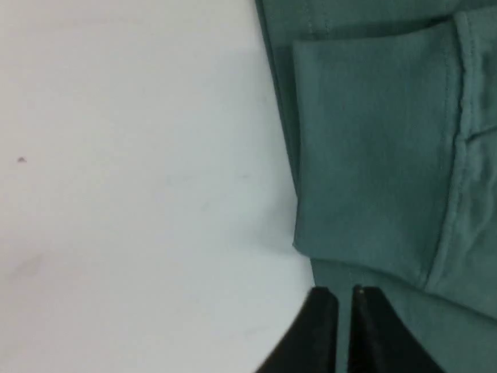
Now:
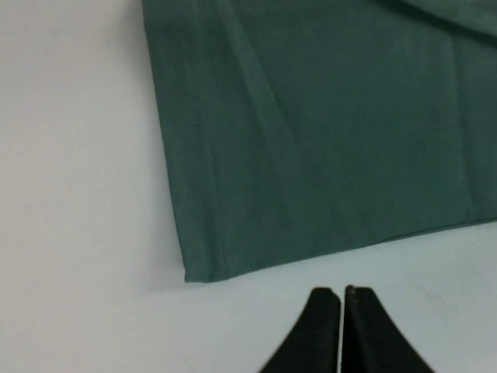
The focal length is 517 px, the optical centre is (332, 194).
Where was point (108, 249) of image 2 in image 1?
out of view
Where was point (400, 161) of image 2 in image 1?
out of view
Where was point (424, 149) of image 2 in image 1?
out of view
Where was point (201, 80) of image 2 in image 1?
out of view
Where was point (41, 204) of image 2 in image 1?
out of view
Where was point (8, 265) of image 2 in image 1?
out of view
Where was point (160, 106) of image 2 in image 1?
out of view
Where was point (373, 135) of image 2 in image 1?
out of view
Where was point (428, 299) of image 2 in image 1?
out of view
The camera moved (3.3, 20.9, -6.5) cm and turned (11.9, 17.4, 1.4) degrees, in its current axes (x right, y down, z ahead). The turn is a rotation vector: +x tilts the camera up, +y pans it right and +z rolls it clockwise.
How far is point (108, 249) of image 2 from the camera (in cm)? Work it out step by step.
Match in image 1: out of view, so can't triangulate
Depth ≈ 24.9 cm
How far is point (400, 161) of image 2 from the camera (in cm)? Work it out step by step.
Match in image 1: out of view, so can't triangulate
Depth ≈ 26.9 cm
